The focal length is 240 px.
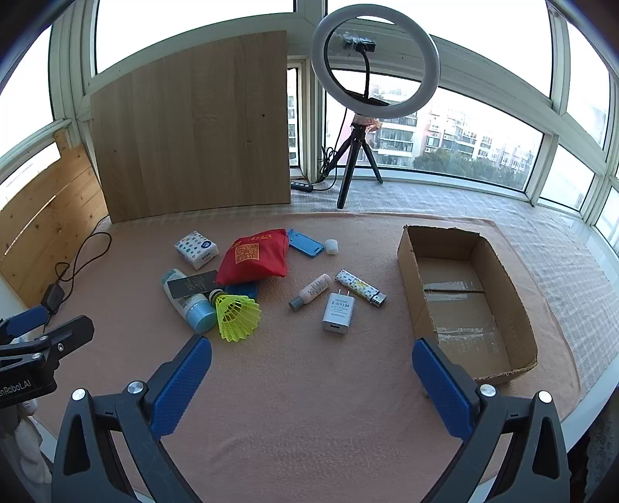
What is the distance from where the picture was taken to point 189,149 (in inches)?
17.45

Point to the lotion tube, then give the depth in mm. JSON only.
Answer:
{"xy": [190, 302], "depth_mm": 305}

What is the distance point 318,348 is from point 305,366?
3.0 centimetres

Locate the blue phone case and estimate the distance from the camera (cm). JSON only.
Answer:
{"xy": [305, 242], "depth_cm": 43.0}

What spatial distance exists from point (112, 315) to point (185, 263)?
17.7cm

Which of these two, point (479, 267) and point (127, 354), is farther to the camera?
point (479, 267)

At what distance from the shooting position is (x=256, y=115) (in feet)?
1.36

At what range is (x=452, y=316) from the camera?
312mm

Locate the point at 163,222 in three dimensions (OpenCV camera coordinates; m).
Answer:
(-0.366, -0.116, 0.505)

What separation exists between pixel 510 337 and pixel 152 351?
533mm

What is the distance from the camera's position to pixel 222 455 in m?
0.19

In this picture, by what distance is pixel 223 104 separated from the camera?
393 millimetres

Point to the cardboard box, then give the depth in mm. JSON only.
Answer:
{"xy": [468, 298], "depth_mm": 333}

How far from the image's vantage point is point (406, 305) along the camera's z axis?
33.6cm

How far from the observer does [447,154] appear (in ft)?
1.97

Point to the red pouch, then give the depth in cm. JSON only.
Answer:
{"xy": [255, 254], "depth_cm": 33.4}

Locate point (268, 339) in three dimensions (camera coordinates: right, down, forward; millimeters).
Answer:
(-56, 93, 301)

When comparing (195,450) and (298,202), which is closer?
(195,450)

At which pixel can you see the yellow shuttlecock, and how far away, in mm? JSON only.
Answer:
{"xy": [236, 315], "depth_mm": 293}

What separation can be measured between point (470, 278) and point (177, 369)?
0.44 metres

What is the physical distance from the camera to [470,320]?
304 millimetres

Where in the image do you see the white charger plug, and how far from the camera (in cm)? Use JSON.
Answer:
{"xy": [339, 312], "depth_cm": 30.4}

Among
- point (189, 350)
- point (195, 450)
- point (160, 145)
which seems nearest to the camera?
point (189, 350)
